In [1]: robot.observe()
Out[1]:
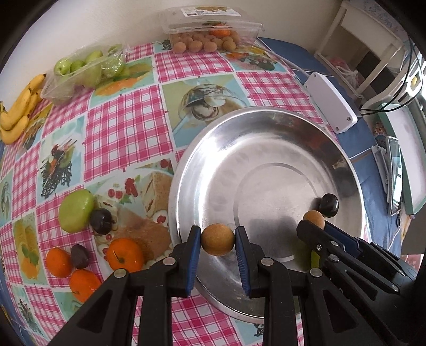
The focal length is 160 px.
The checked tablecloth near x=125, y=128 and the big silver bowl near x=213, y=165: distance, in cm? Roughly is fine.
About 13 cm

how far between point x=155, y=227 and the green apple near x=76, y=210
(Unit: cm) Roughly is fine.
About 9 cm

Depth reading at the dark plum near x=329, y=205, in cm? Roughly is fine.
About 16 cm

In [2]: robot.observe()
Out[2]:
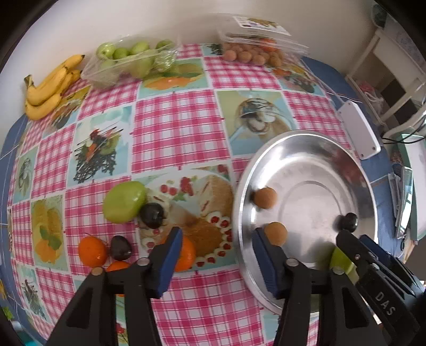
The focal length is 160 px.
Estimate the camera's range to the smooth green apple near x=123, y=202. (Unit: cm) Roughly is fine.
About 14 cm

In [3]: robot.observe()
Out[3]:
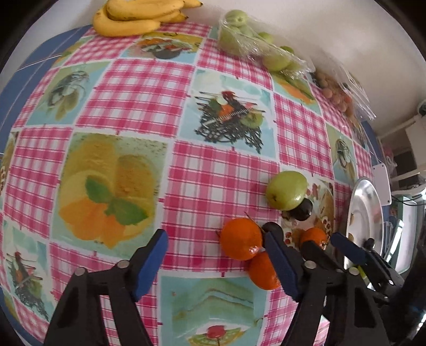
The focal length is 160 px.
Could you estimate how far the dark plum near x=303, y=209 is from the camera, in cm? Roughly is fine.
About 17 cm

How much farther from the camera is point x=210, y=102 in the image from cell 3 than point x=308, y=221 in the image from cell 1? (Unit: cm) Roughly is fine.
5 cm

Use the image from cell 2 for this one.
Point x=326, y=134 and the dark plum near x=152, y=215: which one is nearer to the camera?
The dark plum near x=152, y=215

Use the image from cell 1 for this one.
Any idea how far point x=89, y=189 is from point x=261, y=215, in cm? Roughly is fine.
About 20 cm

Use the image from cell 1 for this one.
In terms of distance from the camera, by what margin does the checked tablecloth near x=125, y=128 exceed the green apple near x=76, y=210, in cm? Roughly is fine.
About 6 cm

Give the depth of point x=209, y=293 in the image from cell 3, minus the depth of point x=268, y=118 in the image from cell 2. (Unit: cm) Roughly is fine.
-9 cm

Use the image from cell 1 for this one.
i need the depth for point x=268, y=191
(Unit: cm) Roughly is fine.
About 18 cm

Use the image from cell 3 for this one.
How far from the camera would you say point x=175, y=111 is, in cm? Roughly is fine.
About 16 cm

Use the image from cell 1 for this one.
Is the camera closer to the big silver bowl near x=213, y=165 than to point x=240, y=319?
No

